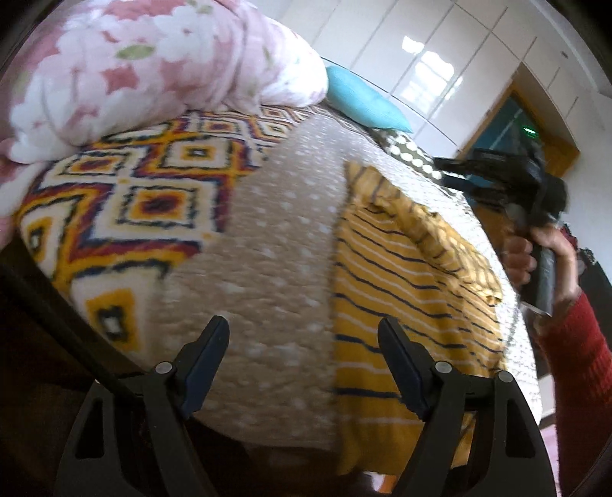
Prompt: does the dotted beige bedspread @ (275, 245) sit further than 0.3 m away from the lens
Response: No.

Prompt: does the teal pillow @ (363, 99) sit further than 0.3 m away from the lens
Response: Yes.

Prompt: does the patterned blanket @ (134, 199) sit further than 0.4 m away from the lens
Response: No.

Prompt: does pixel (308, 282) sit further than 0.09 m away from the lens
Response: Yes.

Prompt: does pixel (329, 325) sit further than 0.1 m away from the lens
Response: Yes.

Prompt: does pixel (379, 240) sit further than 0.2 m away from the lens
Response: Yes.

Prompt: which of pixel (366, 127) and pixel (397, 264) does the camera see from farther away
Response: Pixel (366, 127).

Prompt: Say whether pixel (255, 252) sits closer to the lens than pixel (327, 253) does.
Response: Yes.

